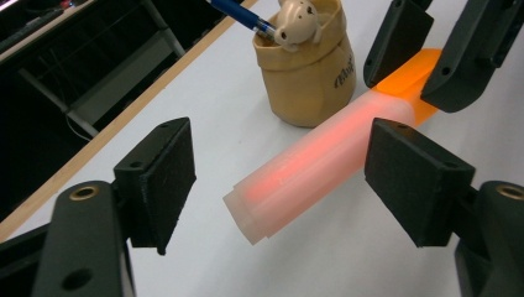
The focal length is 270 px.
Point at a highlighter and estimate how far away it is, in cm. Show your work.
Location: (293, 181)
Edge pixels: (236, 222), (422, 87)
Apparent span = sqrt((422 - 236)**2 + (222 - 87)**2) = 230 px
Actual span ~ 9.0 cm
Distance = focal length * actual span / apparent span = 270 * 9.0 / 230 = 10.6 cm
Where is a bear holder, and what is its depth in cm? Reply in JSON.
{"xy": [307, 62], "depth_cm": 19.2}
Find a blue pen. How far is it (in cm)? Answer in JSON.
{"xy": [258, 24], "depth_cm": 21.1}
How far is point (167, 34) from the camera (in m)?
1.68
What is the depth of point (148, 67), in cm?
171.1
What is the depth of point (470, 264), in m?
0.06
